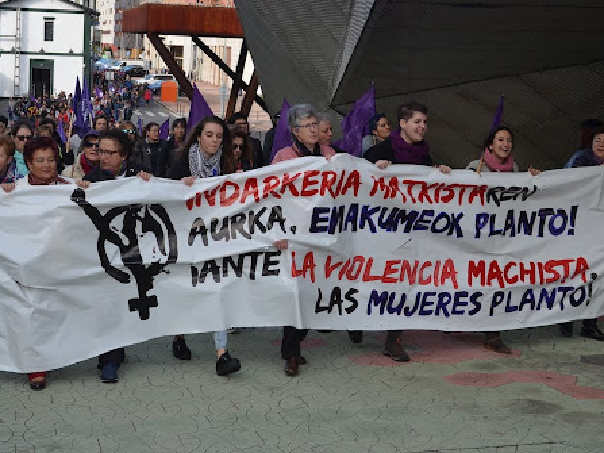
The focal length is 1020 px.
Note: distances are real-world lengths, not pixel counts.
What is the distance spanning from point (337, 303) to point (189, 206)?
131 cm

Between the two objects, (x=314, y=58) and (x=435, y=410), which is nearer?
(x=435, y=410)

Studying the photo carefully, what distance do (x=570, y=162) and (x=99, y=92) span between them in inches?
1332

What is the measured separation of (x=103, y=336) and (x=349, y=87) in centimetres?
722

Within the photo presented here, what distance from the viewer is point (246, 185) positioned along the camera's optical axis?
735 cm

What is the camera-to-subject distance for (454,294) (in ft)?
25.9

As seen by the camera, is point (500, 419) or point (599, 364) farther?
point (599, 364)

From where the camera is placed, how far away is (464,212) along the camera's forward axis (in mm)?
7973

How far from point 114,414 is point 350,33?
7.04m

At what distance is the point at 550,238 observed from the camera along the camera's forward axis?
829 centimetres

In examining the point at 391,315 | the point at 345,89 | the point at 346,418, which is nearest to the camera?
the point at 346,418

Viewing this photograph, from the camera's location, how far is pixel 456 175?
26.0 feet

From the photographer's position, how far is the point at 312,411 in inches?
252

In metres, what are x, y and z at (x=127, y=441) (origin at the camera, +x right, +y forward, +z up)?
(-0.98, 5.72, -1.21)

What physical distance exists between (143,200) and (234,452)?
2.20 meters

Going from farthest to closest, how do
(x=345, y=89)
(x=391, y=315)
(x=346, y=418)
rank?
(x=345, y=89)
(x=391, y=315)
(x=346, y=418)

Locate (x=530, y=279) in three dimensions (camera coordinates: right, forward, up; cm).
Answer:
(180, 814, -41)

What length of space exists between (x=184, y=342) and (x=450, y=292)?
81.3 inches

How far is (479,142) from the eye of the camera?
15034 millimetres

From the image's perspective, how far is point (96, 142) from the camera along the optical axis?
8717 mm

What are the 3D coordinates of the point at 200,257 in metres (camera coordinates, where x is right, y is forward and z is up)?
(-0.72, 7.19, -0.22)

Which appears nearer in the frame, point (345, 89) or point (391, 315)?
point (391, 315)

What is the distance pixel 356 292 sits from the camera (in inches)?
300
